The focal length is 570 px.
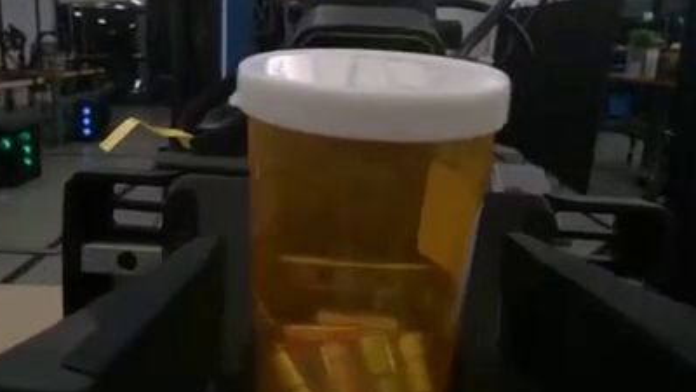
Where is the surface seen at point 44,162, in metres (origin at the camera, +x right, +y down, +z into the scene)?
(-2.665, -0.290, 4.761)

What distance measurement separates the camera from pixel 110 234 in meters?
0.178

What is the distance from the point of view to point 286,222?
0.091 metres

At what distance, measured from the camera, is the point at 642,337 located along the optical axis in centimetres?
7.0

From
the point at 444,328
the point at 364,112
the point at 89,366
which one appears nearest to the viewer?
the point at 89,366

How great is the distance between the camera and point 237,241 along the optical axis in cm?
14.6

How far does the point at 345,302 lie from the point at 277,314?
13 mm

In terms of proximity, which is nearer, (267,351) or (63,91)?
(267,351)

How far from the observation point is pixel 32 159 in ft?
14.038

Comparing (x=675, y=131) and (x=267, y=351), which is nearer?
(x=267, y=351)

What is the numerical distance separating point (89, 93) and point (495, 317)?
18.614 ft

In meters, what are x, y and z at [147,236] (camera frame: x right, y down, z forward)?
(-0.066, 0.013, 0.181)

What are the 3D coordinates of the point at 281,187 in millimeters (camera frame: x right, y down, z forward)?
(-11, -1, 89)

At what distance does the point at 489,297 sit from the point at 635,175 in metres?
5.413

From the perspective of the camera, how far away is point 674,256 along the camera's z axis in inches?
20.93

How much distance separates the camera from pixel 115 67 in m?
5.251

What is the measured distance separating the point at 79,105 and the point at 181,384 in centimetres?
565.3

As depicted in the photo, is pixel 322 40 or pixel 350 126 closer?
pixel 350 126

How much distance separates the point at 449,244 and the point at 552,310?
0.060ft

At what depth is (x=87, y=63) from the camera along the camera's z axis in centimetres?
515.6

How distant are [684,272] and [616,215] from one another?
1.399 ft

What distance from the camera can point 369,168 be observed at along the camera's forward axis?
0.276 feet

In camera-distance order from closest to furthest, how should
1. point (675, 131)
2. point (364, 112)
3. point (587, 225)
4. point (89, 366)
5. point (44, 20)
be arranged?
point (89, 366)
point (364, 112)
point (587, 225)
point (675, 131)
point (44, 20)
